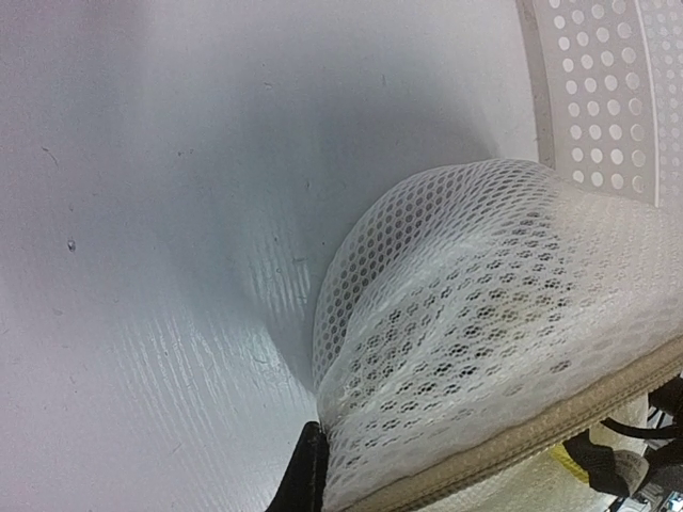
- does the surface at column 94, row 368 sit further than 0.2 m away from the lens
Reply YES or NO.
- NO
